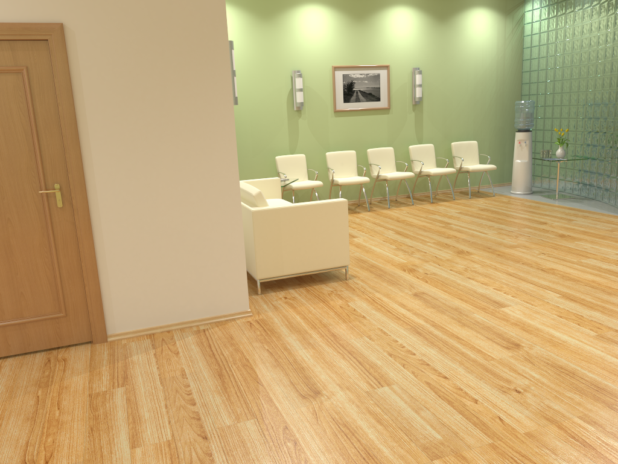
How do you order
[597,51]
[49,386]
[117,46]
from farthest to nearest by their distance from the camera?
[597,51]
[117,46]
[49,386]

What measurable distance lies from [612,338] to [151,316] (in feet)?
10.2

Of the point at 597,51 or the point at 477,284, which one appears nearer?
the point at 477,284

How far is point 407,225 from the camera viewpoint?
276 inches

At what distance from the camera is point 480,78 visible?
30.3 ft

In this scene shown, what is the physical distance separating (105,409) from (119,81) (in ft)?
6.70

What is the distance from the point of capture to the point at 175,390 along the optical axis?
3054mm

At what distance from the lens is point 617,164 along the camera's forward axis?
7.37 meters

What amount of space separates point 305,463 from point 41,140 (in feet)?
8.37

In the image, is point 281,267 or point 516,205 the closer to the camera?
point 281,267

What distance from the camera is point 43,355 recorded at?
361 cm

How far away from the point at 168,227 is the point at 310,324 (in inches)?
48.5

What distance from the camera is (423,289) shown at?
453 cm

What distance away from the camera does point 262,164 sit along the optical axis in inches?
321

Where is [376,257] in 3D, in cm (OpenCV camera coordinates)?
(71, 26, 558)

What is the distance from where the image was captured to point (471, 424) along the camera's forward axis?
8.50ft

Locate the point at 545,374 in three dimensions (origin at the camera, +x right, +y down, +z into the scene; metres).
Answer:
(1.34, 0.80, 3.03)

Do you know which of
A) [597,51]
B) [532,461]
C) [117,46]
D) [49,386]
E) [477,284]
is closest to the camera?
[532,461]

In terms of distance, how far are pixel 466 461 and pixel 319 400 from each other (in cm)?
84

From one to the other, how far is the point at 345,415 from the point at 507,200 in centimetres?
655

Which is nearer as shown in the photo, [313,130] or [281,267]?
[281,267]

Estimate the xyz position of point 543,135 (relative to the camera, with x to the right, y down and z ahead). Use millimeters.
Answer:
(4017, -1660, 9170)

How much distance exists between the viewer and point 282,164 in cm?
805
